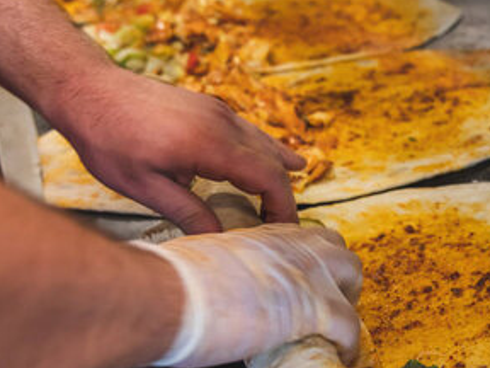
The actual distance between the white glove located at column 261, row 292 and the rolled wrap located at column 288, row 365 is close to 5.3 cm.
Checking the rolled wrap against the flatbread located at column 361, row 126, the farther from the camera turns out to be the flatbread.
